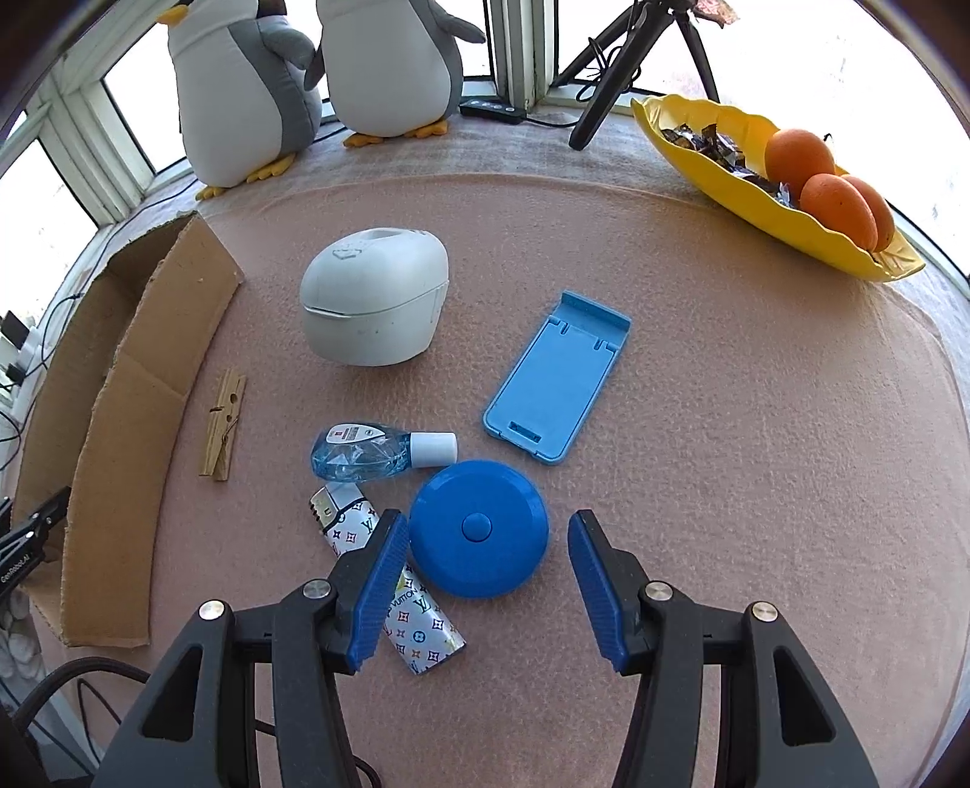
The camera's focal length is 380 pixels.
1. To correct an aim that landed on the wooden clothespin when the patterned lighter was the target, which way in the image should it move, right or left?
Right.
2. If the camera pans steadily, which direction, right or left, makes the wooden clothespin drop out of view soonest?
Right.
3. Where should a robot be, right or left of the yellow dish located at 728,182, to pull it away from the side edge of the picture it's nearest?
Left.
